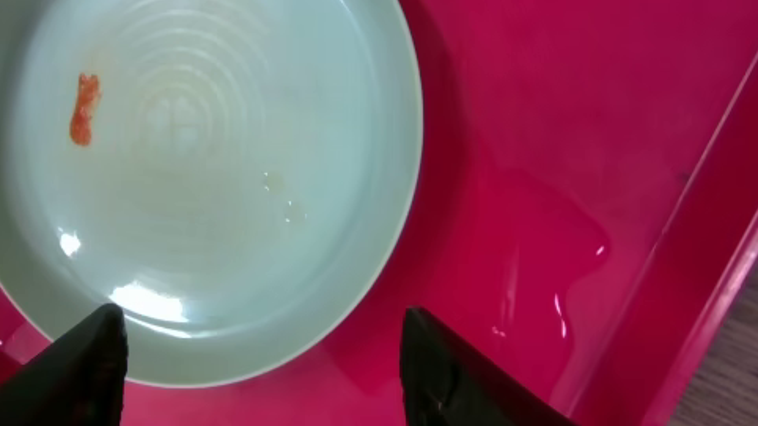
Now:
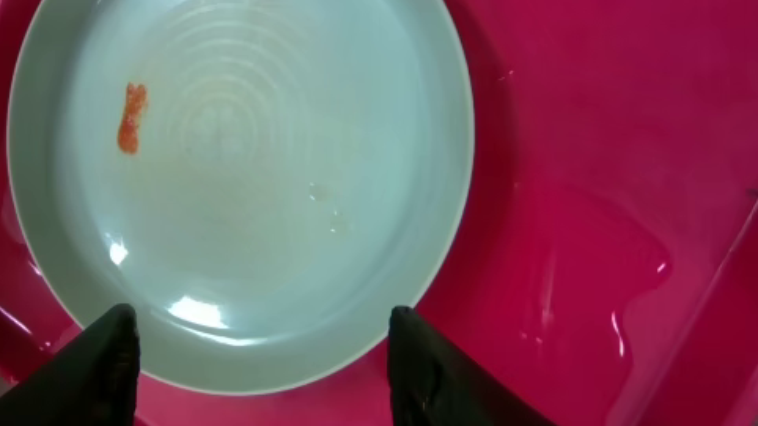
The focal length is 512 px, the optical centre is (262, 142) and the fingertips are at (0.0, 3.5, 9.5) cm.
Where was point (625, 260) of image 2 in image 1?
[567, 244]
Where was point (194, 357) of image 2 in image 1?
[147, 351]
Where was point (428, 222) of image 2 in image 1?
[379, 211]
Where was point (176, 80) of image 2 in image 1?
[130, 70]
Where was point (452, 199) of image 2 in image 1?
[401, 187]
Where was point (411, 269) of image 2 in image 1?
[363, 258]
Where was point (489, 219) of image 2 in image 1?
[438, 207]
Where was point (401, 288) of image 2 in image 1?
[354, 277]
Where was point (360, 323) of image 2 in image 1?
[314, 313]
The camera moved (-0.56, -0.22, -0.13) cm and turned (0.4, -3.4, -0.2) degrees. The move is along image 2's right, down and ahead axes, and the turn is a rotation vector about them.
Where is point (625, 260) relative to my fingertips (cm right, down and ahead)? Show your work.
In image 1: (567, 244)
Lens distortion: small
With the camera's turn undone = (567, 244) rotated by (-0.4, 3.4, 0.2) degrees = (610, 253)
Shift in x = 610 - 625 = -15 px
Pixels from centre = 610 - 262 = 348 px
Depth = (focal length · move right - pixels from centre · move ahead) / shift = (512 · (-0.56) - 348 · (-0.13)) / (-15) = (-286.72 - (-45.24)) / (-15) = -241.48 / (-15) = 16.1 cm
Right of the camera = (x - centre x) · depth / focal length = (625 - 262) · 16.1 / 512 = 11.4 cm
Down from the camera = (y - centre y) · depth / focal length = (260 - 142) · 16.1 / 512 = 3.7 cm
Offset = (right, down, depth) - fingertips = (11.4, 3.7, 16.1) - (0.0, 3.5, 9.5) = (11.4, 0.2, 6.6) cm
Between the fingers? no
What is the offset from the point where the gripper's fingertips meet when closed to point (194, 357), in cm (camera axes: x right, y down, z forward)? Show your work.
In image 1: (147, 351)
Lens distortion: small
With the camera's turn undone = (147, 351) rotated by (-0.4, 3.4, 0.2) degrees = (178, 352)
Shift in x = 178 - 194 = -16 px
Pixels from centre = 178 - 262 = -84 px
Depth = (focal length · move right - pixels from centre · move ahead) / shift = (512 · (-0.56) - (-84) · (-0.13)) / (-16) = (-286.72 - 10.92) / (-16) = -297.64 / (-16) = 18.6 cm
Right of the camera = (x - centre x) · depth / focal length = (194 - 262) · 18.6 / 512 = -2.5 cm
Down from the camera = (y - centre y) · depth / focal length = (357 - 142) · 18.6 / 512 = 7.8 cm
Offset = (right, down, depth) - fingertips = (-2.5, 7.8, 18.6) - (0.0, 3.5, 9.5) = (-2.5, 4.3, 9.1) cm
Between the fingers? no
